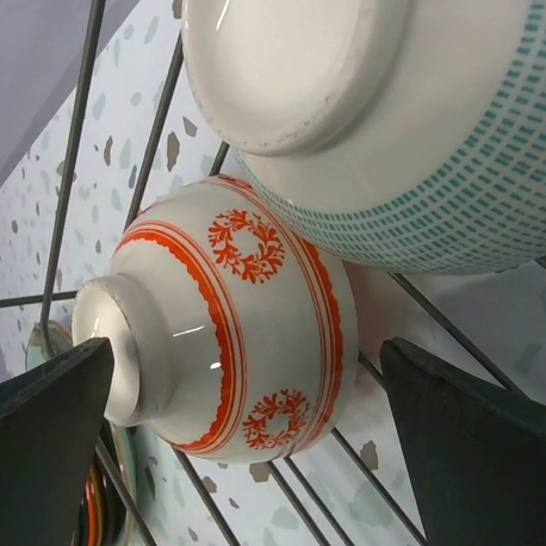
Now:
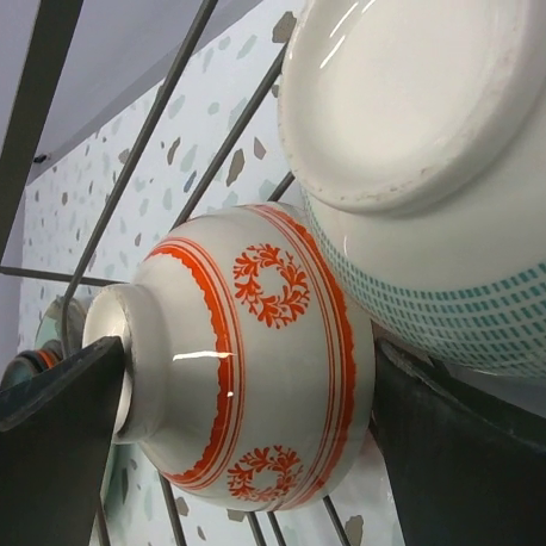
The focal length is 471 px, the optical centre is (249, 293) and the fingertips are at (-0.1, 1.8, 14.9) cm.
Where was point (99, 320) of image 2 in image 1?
[87, 315]
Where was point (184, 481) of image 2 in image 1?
[202, 446]
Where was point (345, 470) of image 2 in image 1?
[345, 402]
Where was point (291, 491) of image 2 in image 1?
[302, 430]
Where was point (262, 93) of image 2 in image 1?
[176, 70]
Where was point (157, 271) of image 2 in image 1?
[135, 256]
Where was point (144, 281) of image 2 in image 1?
[125, 268]
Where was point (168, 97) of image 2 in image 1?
[86, 98]
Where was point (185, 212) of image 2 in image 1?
[133, 208]
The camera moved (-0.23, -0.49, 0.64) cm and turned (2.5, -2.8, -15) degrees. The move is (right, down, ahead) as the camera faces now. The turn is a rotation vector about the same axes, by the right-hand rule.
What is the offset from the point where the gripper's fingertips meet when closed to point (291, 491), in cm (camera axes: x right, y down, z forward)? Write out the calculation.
In image 1: (302, 430)
Lens distortion: small
Without the rotation = (302, 430) rotated by (-2.5, 2.8, 15) degrees = (285, 465)
Shift in y = 465 - 491 = -26 px
Pixels from centre = 465 - 293 = 172 px
Depth = (focal length * move down - pixels from centre * move ahead) / shift = (471 * (-0.49) - 172 * 0.64) / (-26) = (-230.79 - 110.08) / (-26) = -340.87 / (-26) = 13.1 cm
Right of the camera = (x - centre x) * depth / focal length = (291 - 249) * 13.1 / 471 = 1.2 cm
Down from the camera = (y - centre y) * depth / focal length = (491 - 293) * 13.1 / 471 = 5.5 cm
From the fingertips = (right, down, depth) - fingertips = (1.2, 5.5, 13.1) - (-0.1, 1.8, 14.9) = (1.3, 3.7, -1.8) cm
Is that point where the fingertips would close? maybe
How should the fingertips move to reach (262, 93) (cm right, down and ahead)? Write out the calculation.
In image 1: (176, 70)
Lens distortion: small
Without the rotation = (176, 70) rotated by (-2.5, 2.8, 15) degrees = (256, 87)
Shift in x = 256 - 262 = -6 px, too small to triangulate
Estimated depth ≈ 15.1 cm
Right of the camera = (x - centre x) * depth / focal length = (262 - 249) * 15.1 / 471 = 0.4 cm
Down from the camera = (y - centre y) * depth / focal length = (93 - 293) * 15.1 / 471 = -6.4 cm
From the fingertips = (right, down, depth) - fingertips = (0.4, -6.4, 15.1) - (-0.1, 1.8, 14.9) = (0.5, -8.2, 0.2) cm
Is that point where the fingertips would close? no
